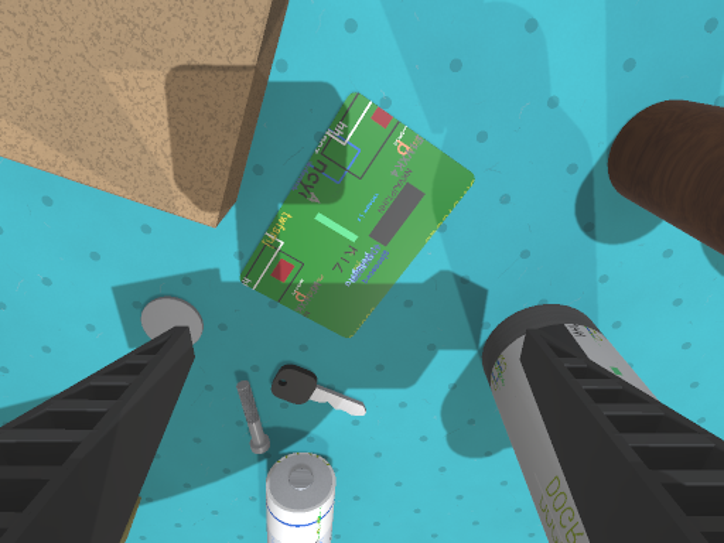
What is the distance between the camera and the battery at (x=300, y=499)? A rough figure will do.
202 millimeters

The card at (x=355, y=218) from the coin at (x=170, y=316), distance? A rough figure will do.
88 millimeters

What depth does the camera see the bolt at (x=253, y=419) at? A rough figure will do.
205 millimeters

Estimate depth: the box at (x=139, y=95). A rough figure will do.
121 millimeters

camera-to-key at (x=307, y=389) minus camera-to-card at (x=355, y=218)? A rough figure will do.
35 millimeters

What is the Euclidean distance between the surface at (x=482, y=347) and the battery at (x=300, y=499)? A rough figure will do.
108 millimeters

Need the farther of the surface at (x=44, y=191) and the surface at (x=607, y=313) from the camera.
the surface at (x=607, y=313)

